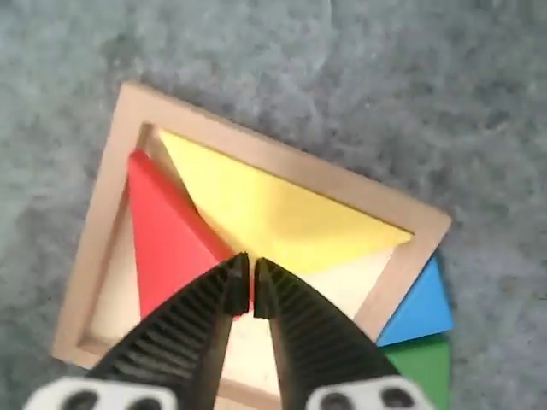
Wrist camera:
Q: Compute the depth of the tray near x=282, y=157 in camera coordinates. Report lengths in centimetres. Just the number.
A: 13.1
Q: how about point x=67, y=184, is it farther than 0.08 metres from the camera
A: yes
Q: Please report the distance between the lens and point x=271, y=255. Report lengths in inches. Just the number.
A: 5.6
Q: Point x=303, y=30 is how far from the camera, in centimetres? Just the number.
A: 12.6
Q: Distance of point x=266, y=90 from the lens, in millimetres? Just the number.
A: 133
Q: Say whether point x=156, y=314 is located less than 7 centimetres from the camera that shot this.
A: no
